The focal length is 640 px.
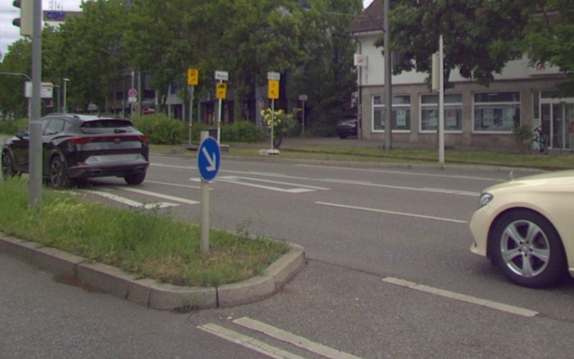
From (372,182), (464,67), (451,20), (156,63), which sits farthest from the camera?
(156,63)

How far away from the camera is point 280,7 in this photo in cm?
3910

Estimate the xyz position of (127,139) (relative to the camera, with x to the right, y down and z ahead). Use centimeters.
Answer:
(-296, -75, 1249)

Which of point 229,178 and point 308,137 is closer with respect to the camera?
point 229,178

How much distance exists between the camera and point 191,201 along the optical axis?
11722mm

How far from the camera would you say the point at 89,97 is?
7412cm

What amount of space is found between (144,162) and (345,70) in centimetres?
3530

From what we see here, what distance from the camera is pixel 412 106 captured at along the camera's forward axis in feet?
115

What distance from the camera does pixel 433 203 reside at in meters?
11.0

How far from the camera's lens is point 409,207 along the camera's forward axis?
414 inches

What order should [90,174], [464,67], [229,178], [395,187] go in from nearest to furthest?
[90,174] < [395,187] < [229,178] < [464,67]

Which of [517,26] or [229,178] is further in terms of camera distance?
[517,26]

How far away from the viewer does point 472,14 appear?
1105 inches

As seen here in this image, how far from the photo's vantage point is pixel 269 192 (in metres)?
13.0

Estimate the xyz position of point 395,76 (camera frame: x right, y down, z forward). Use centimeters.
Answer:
(501, -458, 2897)

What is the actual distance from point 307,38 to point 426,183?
2690 centimetres

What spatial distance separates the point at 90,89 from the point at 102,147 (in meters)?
65.1

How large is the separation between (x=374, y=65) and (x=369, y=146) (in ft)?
15.9

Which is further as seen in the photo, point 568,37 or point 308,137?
point 308,137

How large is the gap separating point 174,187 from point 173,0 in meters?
29.6

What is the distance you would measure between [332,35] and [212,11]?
29.5ft

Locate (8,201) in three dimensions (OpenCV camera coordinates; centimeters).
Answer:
(-392, 28, 977)

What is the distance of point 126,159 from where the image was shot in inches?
479
